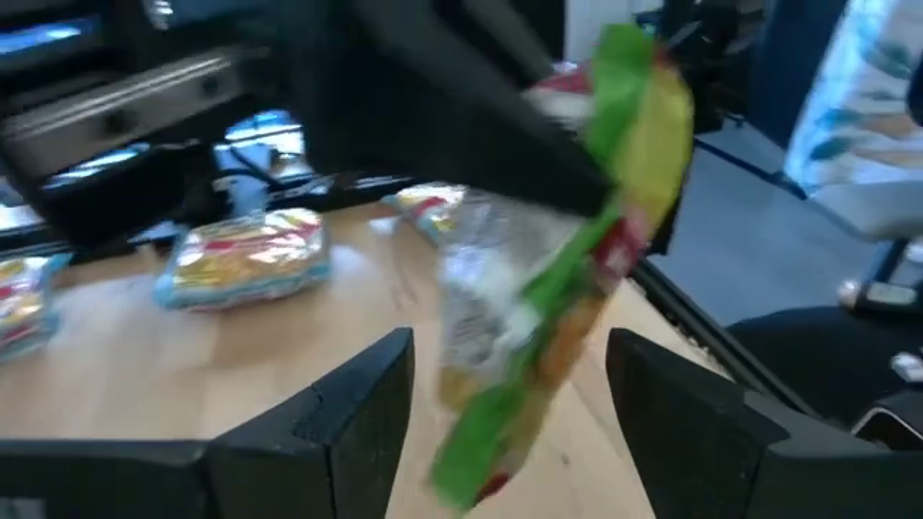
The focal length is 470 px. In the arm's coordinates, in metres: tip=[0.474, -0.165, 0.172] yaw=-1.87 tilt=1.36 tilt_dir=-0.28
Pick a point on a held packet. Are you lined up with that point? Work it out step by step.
Held packet: at (577, 274)
Spot straight below the gripper: (508, 345)
Offset right in the picture ≈ 0.016 m
Offset up in the picture ≈ 0.006 m
Picture right, in the arm's axes = (cos(yaw), sin(yaw)) = (cos(-1.87), sin(-1.87)) = (-0.295, -0.956)
Picture up, in the arm's axes = (-sin(yaw), cos(yaw)) = (0.956, -0.295)
Move = offset right · picture right + offset up · picture up = 0.016 · (-0.295, -0.956) + 0.006 · (0.956, -0.295) = (0.001, -0.017) m
Target = tip + move = (0.474, -0.165) + (0.001, -0.017) = (0.475, -0.182) m
Distance to move = √(0.001² + (-0.017)²) = 0.017 m
Lined up (within 0.02 m)? 0.017 < 0.02, so yes
